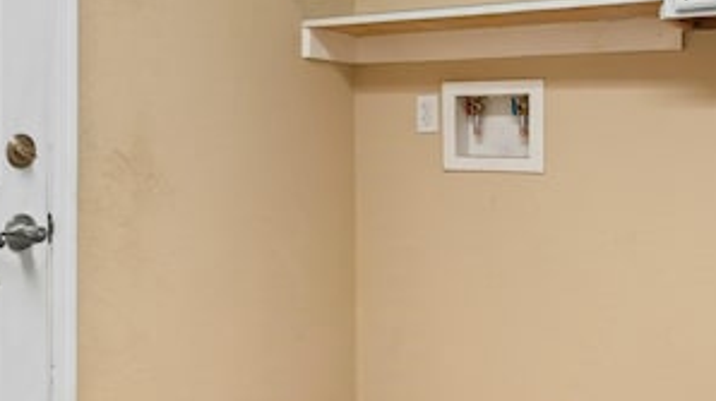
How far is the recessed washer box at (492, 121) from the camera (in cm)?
233.6
